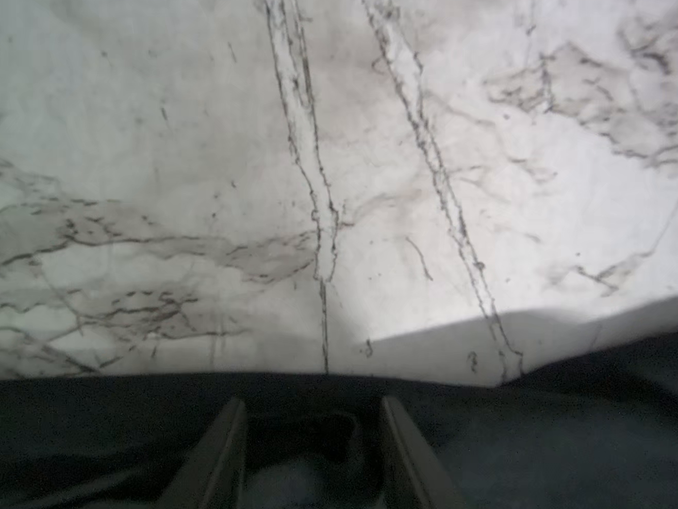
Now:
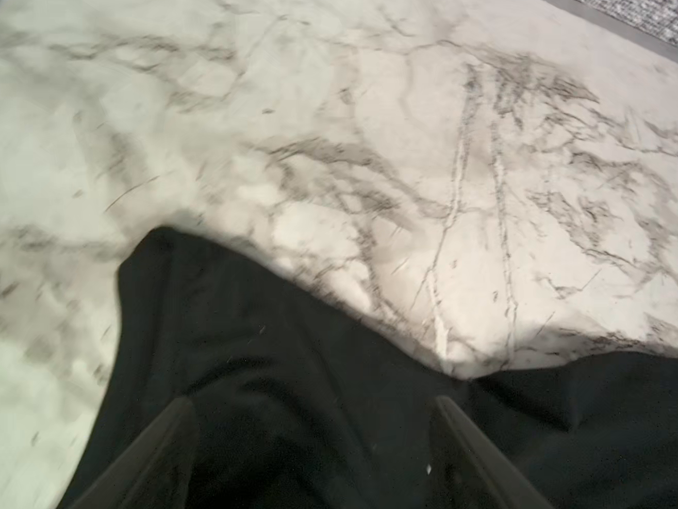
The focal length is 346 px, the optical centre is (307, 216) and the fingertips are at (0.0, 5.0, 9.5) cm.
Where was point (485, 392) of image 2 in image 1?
out of view
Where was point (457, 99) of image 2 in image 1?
out of view
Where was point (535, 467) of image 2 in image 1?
out of view
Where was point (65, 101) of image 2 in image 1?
out of view
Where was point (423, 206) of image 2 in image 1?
[252, 262]
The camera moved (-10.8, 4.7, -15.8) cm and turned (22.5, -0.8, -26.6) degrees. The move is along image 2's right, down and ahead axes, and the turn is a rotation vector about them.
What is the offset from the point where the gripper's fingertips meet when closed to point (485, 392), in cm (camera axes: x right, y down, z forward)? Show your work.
Same point in image 1: out of view, so can't triangulate
Depth by eye ≈ 21.3 cm
Right of the camera ≈ 10.9 cm
Down from the camera ≈ 10.1 cm
From the fingertips = (right, down, depth) − fingertips = (10.9, 10.1, 21.3) − (0.0, 5.0, 9.5) = (10.9, 5.1, 11.8) cm
Would closing now pinch that exact spot? no
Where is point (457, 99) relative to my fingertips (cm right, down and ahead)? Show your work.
Same point in image 1: out of view, so can't triangulate
Depth by eye ≈ 26.4 cm
Right of the camera ≈ 11.4 cm
Down from the camera ≈ -8.4 cm
From the fingertips = (right, down, depth) − fingertips = (11.4, -8.4, 26.4) − (0.0, 5.0, 9.5) = (11.4, -13.4, 16.9) cm
Would closing now pinch that exact spot? no
